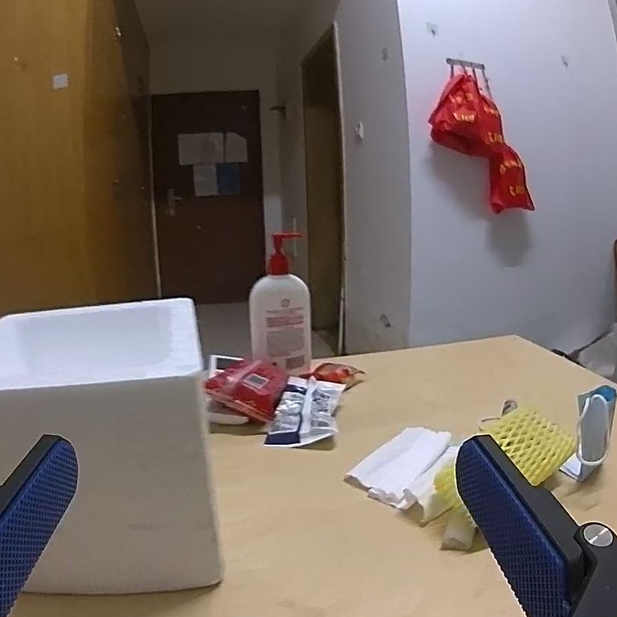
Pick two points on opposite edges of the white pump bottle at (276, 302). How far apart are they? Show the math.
Real size ≈ 8.0 cm
Endpoints: (248, 303), (309, 302)
Apparent size = √((309 - 248)² + (303 - 302)²) = 61 px
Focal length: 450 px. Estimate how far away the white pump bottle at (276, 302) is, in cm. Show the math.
Distance = focal length × real size / apparent size = 450 × 8.0 / 61 = 59.0 cm
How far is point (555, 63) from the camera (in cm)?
164.3
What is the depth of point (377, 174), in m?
1.995
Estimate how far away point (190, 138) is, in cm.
399.0
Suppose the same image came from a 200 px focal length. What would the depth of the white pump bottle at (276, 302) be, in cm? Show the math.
Distance = focal length × real size / apparent size = 200 × 8.0 / 61 = 26.2 cm
